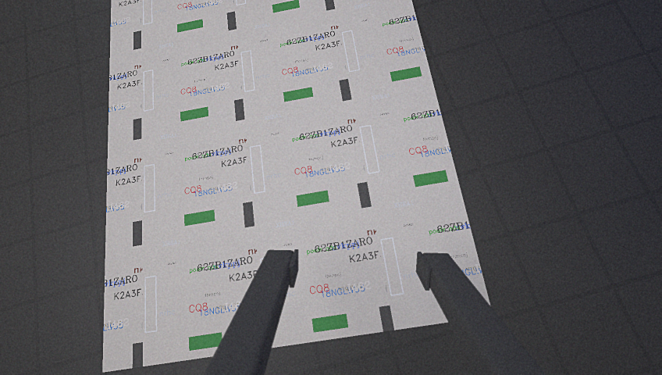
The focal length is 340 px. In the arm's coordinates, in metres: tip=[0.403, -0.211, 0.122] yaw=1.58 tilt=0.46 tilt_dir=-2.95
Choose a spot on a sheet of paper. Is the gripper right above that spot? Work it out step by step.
Sheet of paper: pixel (272, 170)
Going straight down, the gripper lands at: (359, 263)
Error right in the picture ≈ -0.052 m
Error up in the picture ≈ 0.053 m
Picture right, in the arm's axes = (cos(yaw), sin(yaw)) = (cos(1.58), sin(1.58)) = (-0.009, 1.000)
Picture up, in the arm's axes = (-sin(yaw), cos(yaw)) = (-1.000, -0.009)
Move = error right × picture right + error up × picture up = -0.052 × (-0.009, 1.000) + 0.053 × (-1.000, -0.009) = (-0.053, -0.052) m
Goal = tip + move = (0.403, -0.211) + (-0.053, -0.052) = (0.350, -0.263) m
Distance to move = √((-0.053)² + (-0.052)²) = 0.074 m
Lined up (within 0.02 m)? 0.074 ≥ 0.02, so no
